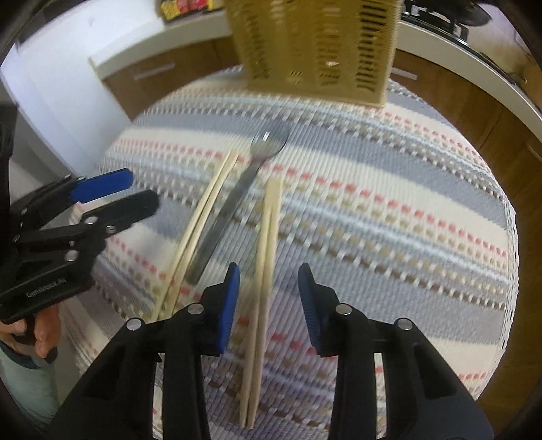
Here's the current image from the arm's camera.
**What's the depth of the spoon at pixel column 237, row 200 in this frame? Tell me briefly.**
Roughly 171 millimetres from the viewpoint.

**Depth of the spot at pixel column 160, row 345 from the viewer? Answer in a sentence.**
I'd say 63 millimetres.

**Camera-to-spot at pixel column 98, row 167 range? Answer in a sentence.**
I'd estimate 242 millimetres.

**Would the spot at pixel column 353, row 313 be farther from the viewpoint than the spot at pixel column 320, row 164? Reply YES or NO.**
NO

**What's the camera depth reading for the spot at pixel column 137, row 112? Tell me briefly.**
Looks like 484 millimetres.

**what is distance between the spoon at pixel column 237, row 200 and the spot at pixel column 137, row 112
Tell me briefly.**
Estimated: 589 millimetres.

**Need to know the nearer one: the spot at pixel column 197, row 312 or the spot at pixel column 303, row 354. Tell me briefly.**
Looks like the spot at pixel column 197, row 312.

